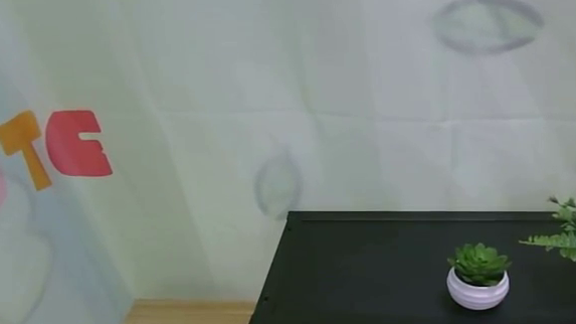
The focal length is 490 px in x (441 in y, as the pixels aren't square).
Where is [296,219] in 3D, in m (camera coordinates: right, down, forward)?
(0.011, 0.083, 0.648)

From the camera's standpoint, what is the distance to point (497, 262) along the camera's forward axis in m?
0.451

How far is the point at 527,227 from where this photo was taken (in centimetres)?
57.5

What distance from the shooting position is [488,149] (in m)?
0.577

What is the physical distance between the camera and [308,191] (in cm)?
65.6

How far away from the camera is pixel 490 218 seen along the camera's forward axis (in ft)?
1.949

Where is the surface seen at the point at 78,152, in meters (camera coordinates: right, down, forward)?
(-0.252, -0.010, 0.673)

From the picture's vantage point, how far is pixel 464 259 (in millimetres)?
463

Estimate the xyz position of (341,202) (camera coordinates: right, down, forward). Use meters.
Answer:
(0.070, 0.059, 0.648)

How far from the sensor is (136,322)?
30.12 inches

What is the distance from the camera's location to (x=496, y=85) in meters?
0.549

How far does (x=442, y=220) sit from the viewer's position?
601 millimetres
